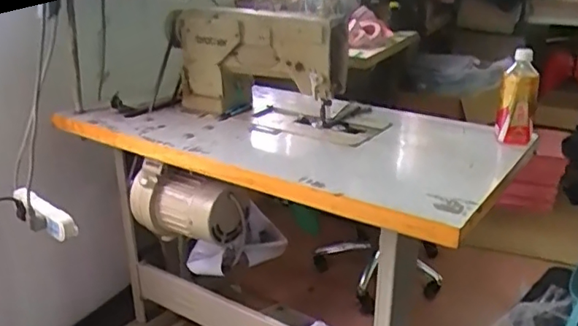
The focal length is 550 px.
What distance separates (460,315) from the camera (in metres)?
1.723

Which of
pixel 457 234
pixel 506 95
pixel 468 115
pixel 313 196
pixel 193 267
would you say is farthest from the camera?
pixel 468 115

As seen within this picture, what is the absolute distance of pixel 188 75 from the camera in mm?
1341

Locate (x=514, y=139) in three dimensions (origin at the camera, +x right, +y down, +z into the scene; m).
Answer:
(0.446, -0.047, 1.097)

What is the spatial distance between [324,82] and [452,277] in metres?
0.965

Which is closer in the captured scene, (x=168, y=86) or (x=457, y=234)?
(x=457, y=234)

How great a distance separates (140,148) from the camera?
112.4 centimetres

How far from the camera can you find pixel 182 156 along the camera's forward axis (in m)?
1.095

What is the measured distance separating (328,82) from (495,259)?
1.016 meters

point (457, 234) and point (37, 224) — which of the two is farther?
point (37, 224)

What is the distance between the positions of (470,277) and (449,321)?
0.591 ft

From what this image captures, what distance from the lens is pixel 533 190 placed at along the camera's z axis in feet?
5.940

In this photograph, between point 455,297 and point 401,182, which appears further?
point 455,297

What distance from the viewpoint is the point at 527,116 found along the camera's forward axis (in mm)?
1085

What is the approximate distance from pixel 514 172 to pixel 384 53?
1.197m

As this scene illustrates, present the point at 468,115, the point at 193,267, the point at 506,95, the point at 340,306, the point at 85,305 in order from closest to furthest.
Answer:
the point at 506,95, the point at 193,267, the point at 85,305, the point at 340,306, the point at 468,115

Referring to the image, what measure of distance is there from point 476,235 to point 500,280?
6.24 inches

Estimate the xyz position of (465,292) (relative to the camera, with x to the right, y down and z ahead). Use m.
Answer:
(0.566, 0.412, 1.771)

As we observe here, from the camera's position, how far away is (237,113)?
1374 millimetres

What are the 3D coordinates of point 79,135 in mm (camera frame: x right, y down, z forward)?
(-435, -57, 1152)

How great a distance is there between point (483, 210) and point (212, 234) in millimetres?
601

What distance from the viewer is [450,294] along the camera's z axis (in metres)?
1.757

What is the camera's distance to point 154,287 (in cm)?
141.5
